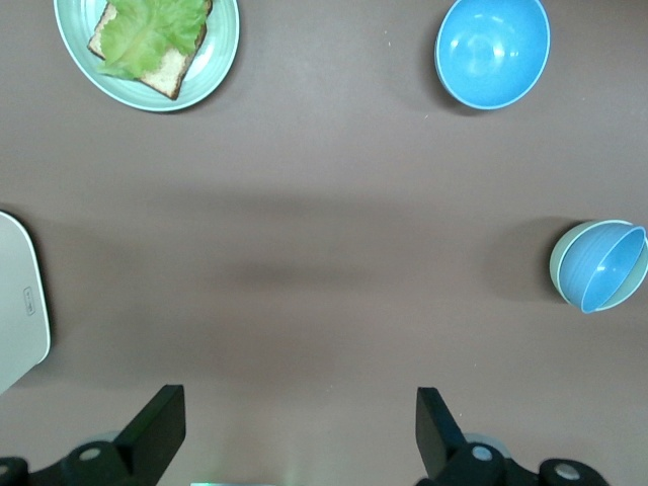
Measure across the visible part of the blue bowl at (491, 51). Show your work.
Real span: about 13.1 cm
Opposite edges: (435, 54), (548, 54)
Apparent span = 548 - 435 = 113 px
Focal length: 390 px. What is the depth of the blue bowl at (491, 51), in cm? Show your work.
Distance = focal length * real span / apparent span = 390 * 13.1 / 113 = 45.2 cm
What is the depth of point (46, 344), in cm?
54.4
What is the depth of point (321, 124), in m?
0.504
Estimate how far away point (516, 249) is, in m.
0.577
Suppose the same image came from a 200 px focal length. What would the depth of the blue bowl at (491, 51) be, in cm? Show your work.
Distance = focal length * real span / apparent span = 200 * 13.1 / 113 = 23.2 cm
